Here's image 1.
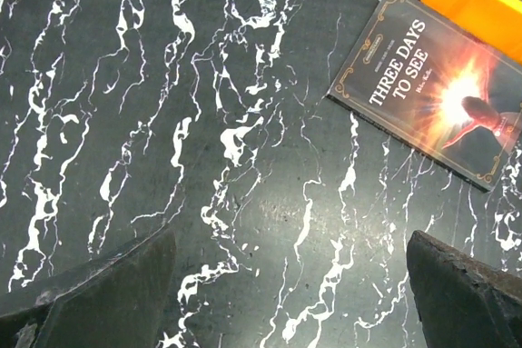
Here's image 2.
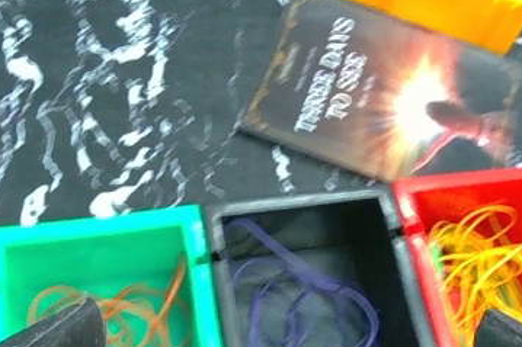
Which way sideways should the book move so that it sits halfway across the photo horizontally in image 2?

left

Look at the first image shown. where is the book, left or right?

right

